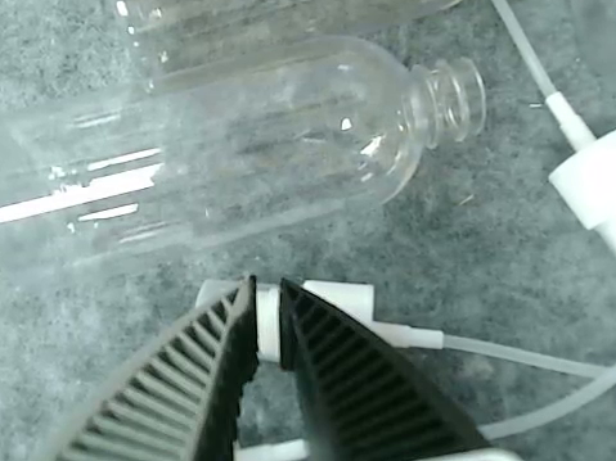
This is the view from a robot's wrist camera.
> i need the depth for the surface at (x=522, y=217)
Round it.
About 14 centimetres
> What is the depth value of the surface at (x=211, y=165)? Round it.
About 15 centimetres
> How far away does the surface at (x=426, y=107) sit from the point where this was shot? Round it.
About 15 centimetres
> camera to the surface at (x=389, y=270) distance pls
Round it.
About 14 centimetres
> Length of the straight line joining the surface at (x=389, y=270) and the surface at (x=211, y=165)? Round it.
About 5 centimetres
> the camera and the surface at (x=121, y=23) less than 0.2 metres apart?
Yes
